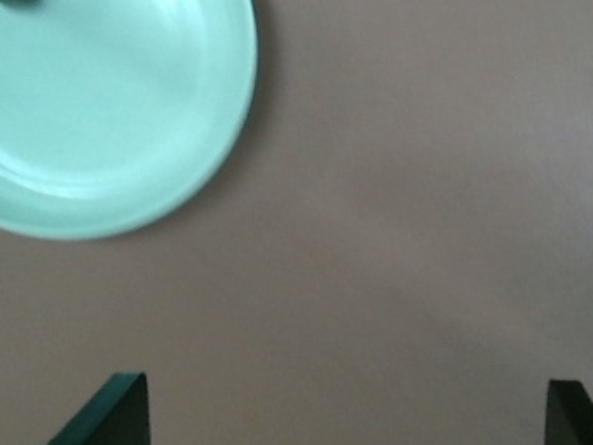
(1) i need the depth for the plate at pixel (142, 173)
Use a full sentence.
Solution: Seen from the camera, the plate at pixel (142, 173) lies at a depth of 37.0 centimetres.
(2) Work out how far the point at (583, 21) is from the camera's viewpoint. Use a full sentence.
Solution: From the lens, the point at (583, 21) is about 33.9 centimetres away.
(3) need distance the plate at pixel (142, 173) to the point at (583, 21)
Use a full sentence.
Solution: The distance of the plate at pixel (142, 173) from the point at (583, 21) is about 24.9 centimetres.
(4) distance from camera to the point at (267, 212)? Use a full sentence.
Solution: The distance between the camera and the point at (267, 212) comes out to 38.2 centimetres.
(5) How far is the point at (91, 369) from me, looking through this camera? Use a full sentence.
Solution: Relative to the camera, the point at (91, 369) sits at a depth of 41.5 centimetres.
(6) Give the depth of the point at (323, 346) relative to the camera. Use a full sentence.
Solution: Seen from the camera, the point at (323, 346) lies at a depth of 40.0 centimetres.
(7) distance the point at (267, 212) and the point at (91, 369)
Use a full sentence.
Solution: Taking depth into account, the point at (267, 212) and the point at (91, 369) are 13.9 centimetres apart.
